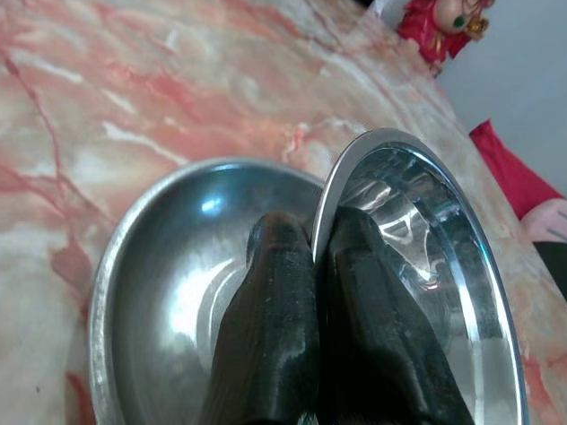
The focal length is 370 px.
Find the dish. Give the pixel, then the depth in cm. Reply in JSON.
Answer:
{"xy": [158, 265], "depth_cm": 15.9}

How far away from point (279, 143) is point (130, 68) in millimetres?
120

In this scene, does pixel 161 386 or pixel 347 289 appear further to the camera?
pixel 161 386

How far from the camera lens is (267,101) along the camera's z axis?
32.3 centimetres

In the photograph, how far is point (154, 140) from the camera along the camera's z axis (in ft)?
0.730

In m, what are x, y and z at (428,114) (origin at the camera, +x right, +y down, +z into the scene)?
(0.235, -0.160, 0.583)

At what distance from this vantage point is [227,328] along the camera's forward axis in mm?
61

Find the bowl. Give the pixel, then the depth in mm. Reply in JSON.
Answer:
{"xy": [427, 238], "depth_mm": 178}

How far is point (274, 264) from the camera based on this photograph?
69mm

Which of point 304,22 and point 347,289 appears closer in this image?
point 347,289

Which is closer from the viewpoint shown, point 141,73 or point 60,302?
point 60,302

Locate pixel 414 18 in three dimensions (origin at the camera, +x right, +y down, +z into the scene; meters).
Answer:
(0.474, -0.701, 1.290)

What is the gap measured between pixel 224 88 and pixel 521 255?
0.425 m

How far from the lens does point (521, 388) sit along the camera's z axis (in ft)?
0.532

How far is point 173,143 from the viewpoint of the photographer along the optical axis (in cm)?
23.0

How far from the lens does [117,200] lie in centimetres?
18.4

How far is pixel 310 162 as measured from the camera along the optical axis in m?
0.303

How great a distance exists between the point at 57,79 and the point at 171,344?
0.552 feet

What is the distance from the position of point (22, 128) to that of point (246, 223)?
12.2cm
